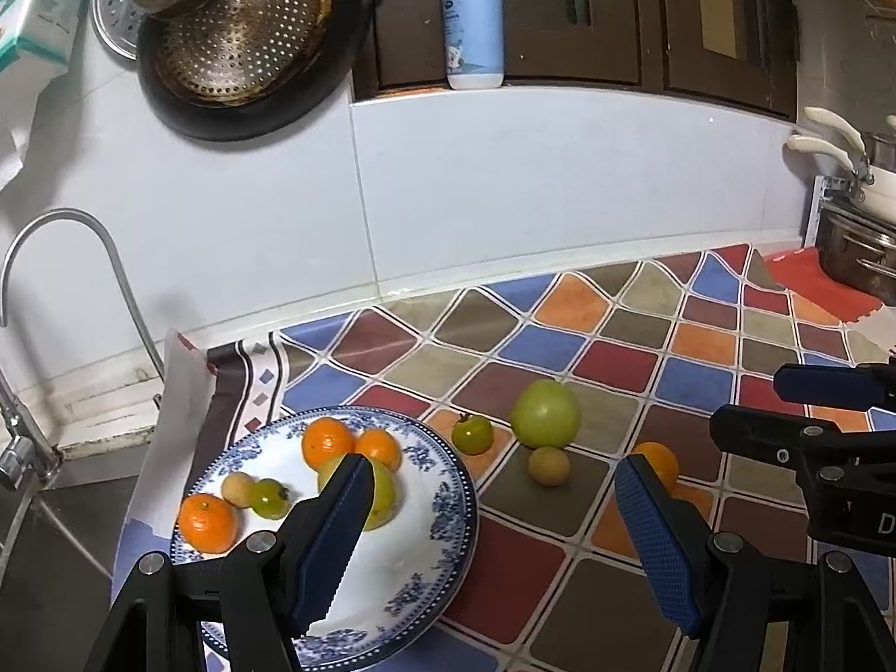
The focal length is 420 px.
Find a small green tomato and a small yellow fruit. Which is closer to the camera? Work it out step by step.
Small green tomato: at (471, 433), depth ≈ 28.6 cm
Small yellow fruit: at (548, 464), depth ≈ 25.8 cm
Depths: 25.8 < 28.6
Answer: small yellow fruit
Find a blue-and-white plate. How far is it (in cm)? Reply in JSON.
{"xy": [460, 504], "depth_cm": 24.2}
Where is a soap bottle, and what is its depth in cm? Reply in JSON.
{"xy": [473, 21], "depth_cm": 31.4}
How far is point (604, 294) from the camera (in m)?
0.469
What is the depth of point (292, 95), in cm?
27.8
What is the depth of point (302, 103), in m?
0.293
